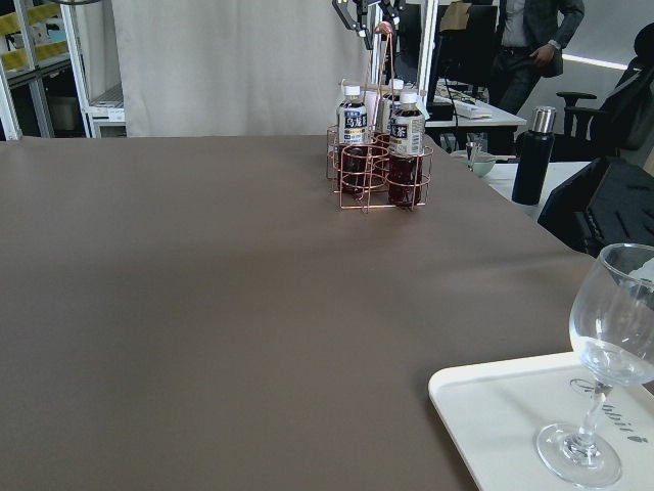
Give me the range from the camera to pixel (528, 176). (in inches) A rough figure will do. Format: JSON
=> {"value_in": 48}
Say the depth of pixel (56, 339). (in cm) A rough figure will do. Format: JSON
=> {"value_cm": 56}
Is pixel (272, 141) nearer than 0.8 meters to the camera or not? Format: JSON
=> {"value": false}
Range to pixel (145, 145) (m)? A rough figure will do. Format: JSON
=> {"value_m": 1.31}
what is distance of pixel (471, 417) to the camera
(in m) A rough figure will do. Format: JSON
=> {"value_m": 0.46}
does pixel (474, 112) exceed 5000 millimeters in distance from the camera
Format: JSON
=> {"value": false}
